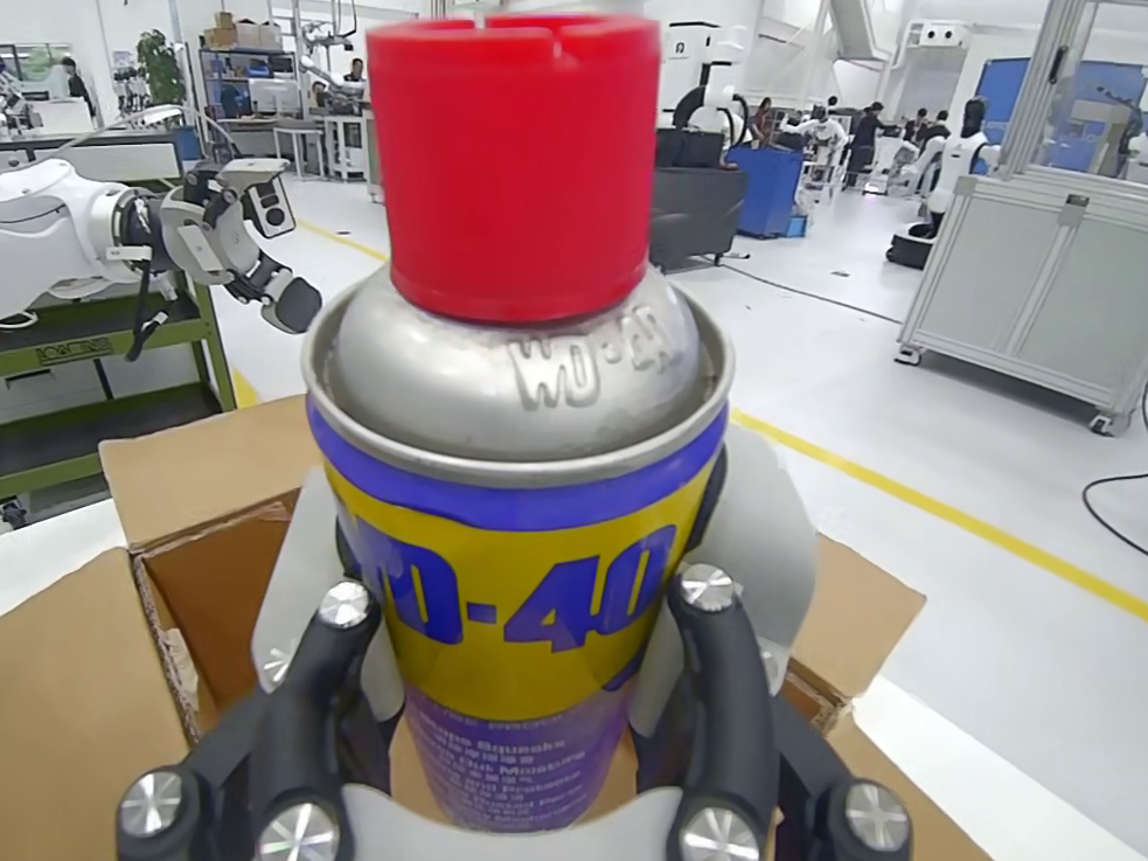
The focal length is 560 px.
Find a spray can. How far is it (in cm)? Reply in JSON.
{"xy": [520, 398], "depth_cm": 6.9}
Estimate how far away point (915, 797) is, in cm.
21.7
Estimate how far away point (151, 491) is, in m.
0.35
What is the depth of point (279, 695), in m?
0.08
